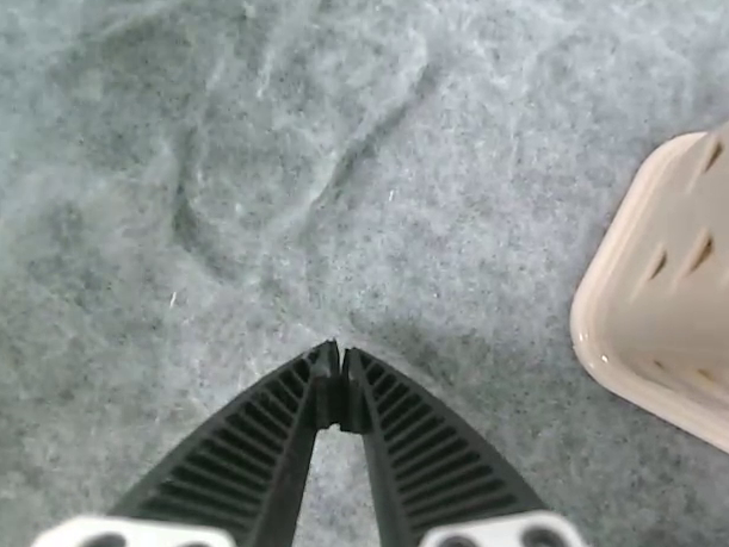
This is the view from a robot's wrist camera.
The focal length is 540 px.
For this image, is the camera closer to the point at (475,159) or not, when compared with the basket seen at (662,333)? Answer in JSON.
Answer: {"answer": false}
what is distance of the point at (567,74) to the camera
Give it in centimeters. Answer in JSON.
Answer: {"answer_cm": 14.5}
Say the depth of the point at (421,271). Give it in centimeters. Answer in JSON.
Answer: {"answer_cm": 14.2}
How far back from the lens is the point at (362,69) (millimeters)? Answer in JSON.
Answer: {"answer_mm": 146}
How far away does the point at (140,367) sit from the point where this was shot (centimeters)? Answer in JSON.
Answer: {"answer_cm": 14.1}
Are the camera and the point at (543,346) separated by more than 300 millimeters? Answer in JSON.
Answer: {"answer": false}
